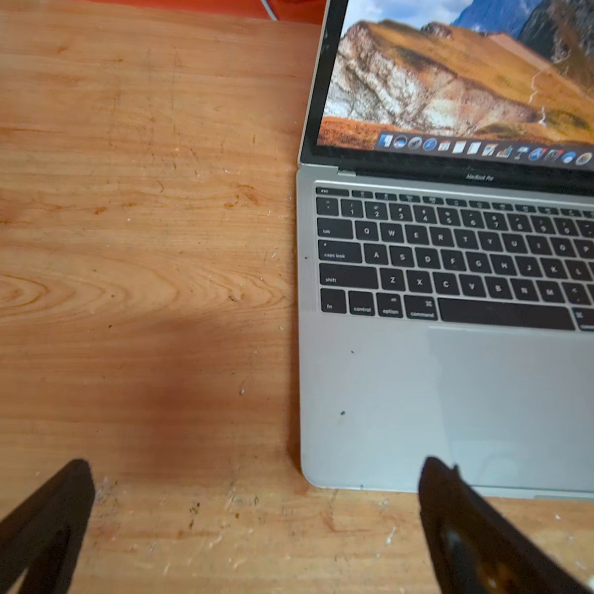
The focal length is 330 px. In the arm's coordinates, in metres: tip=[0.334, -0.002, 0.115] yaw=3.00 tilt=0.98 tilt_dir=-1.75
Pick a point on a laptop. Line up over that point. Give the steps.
Laptop: at (511, 316)
Where the gripper would land: (240, 481)
Offset right in the image ≈ 0.183 m
Offset up in the image ≈ 0.093 m
Image right, in the arm's axes = (cos(yaw), sin(yaw)) = (cos(3.00), sin(3.00)) = (-0.990, 0.141)
Image up, in the arm's axes = (-sin(yaw), cos(yaw)) = (-0.141, -0.990)
Move = offset right · image right + offset up · image up = 0.183 · (-0.990, 0.141) + 0.093 · (-0.141, -0.990) = (-0.194, -0.066) m
Target = tip + move = (0.334, -0.002) + (-0.194, -0.066) = (0.140, -0.068) m
Length of the move = √((-0.194)² + (-0.066)²) = 0.205 m
Lined up before the move (within 0.02 m)? 0.205 ≥ 0.02, so no
